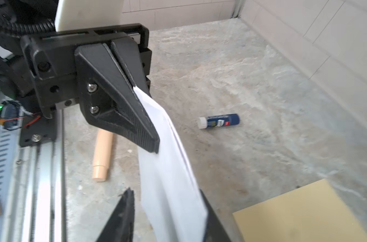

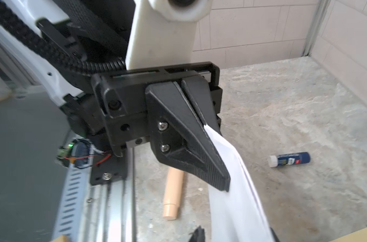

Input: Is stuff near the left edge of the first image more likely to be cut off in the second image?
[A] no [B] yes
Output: A
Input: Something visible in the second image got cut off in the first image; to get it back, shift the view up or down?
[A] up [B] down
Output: A
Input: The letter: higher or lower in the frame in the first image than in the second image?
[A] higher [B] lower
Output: A
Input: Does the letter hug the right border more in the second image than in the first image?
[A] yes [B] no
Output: A
